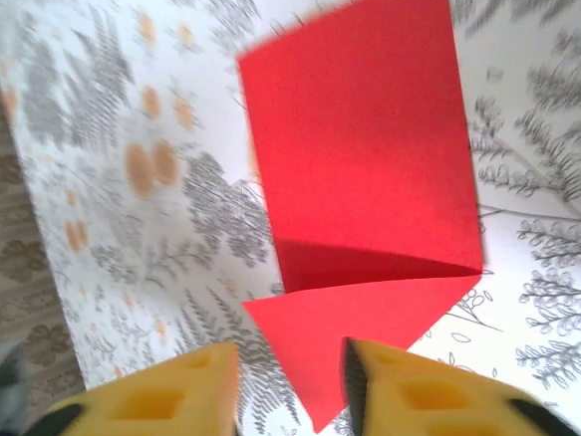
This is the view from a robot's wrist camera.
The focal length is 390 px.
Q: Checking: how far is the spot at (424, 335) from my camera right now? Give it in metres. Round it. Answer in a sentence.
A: From the viewpoint of this photo, the spot at (424, 335) is 0.15 meters away.
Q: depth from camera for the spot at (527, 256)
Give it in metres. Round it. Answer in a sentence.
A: Along the camera's viewing axis, the spot at (527, 256) is 0.12 meters out.
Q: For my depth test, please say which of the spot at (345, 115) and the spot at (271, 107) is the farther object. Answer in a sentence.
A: Of the pair the spot at (345, 115) and the spot at (271, 107), the one farther out is the spot at (271, 107).
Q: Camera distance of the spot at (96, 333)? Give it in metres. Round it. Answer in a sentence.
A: Measured from the camera, the spot at (96, 333) is 0.47 meters away.
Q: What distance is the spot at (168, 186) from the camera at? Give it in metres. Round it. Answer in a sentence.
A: From the viewpoint of this photo, the spot at (168, 186) is 0.26 meters away.
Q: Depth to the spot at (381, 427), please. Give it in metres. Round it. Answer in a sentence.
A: Looking through the camera, the spot at (381, 427) is about 0.06 meters away.
